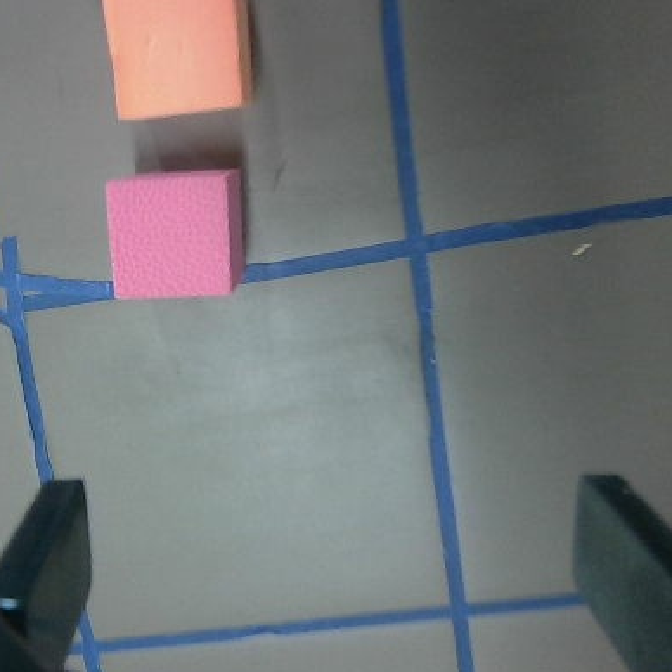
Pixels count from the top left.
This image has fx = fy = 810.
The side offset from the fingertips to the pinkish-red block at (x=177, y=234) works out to 6.4cm left.
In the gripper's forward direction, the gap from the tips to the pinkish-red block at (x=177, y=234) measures 24.1cm.
